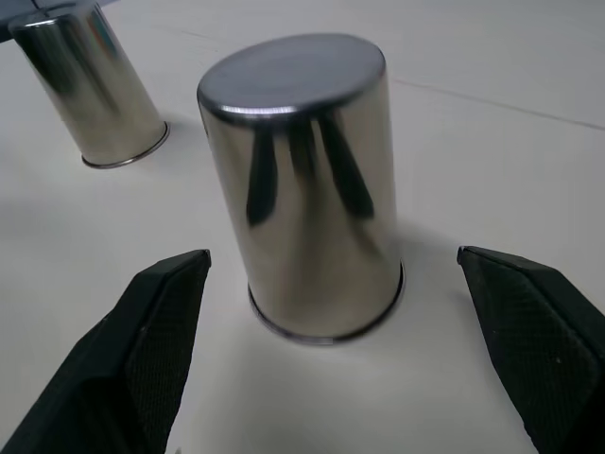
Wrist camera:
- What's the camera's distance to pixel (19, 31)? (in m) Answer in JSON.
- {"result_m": 0.187}
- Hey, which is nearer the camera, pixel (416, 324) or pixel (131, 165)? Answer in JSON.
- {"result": "pixel (416, 324)"}
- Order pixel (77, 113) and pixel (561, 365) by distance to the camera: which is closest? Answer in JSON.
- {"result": "pixel (561, 365)"}
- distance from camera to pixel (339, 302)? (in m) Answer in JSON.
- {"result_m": 0.116}
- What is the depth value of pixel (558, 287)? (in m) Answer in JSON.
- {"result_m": 0.071}
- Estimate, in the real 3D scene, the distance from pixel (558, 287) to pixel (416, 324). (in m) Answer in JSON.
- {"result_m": 0.056}
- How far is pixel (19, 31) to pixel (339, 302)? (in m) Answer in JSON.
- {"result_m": 0.209}
